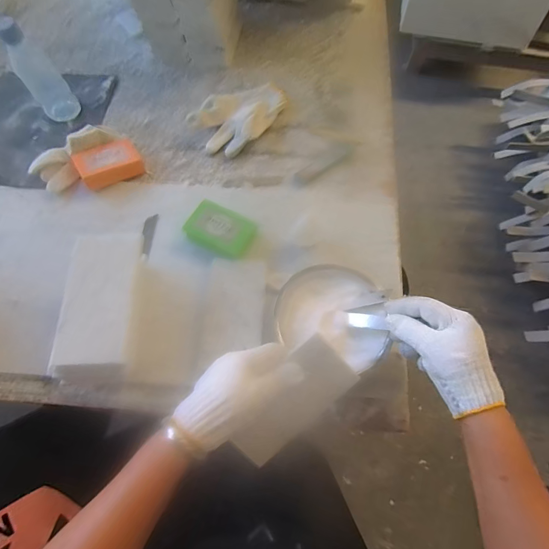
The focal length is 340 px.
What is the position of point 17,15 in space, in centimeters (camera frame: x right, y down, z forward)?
(-53.8, -54.5, 73.5)

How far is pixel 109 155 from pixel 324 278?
0.397 meters

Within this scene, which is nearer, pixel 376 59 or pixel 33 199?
pixel 33 199

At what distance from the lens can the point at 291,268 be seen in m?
0.495

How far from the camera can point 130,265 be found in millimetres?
415

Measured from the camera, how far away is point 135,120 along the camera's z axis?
638 mm

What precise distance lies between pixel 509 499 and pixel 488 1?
203.8 centimetres

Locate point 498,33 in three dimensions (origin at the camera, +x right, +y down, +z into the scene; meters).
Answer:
(1.060, -1.141, 1.566)

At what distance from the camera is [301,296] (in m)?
0.467

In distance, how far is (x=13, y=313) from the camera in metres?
0.485

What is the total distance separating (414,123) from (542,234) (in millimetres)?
806

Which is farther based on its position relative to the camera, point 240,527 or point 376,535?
point 376,535

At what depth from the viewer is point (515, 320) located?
134.3 centimetres

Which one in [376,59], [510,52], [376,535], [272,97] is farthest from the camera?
[510,52]

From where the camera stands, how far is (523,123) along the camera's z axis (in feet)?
4.543

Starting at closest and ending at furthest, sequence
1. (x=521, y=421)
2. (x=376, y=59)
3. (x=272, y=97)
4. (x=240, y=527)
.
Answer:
(x=240, y=527)
(x=272, y=97)
(x=376, y=59)
(x=521, y=421)

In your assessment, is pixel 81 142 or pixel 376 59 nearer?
pixel 81 142

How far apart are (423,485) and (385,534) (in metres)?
0.208

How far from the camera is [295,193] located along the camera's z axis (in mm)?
564

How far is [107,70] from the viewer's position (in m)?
0.690

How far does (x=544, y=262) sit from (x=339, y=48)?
1.125 meters

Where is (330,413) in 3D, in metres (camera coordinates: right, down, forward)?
(0.072, 0.177, 0.436)

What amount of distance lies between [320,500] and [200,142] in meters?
0.587
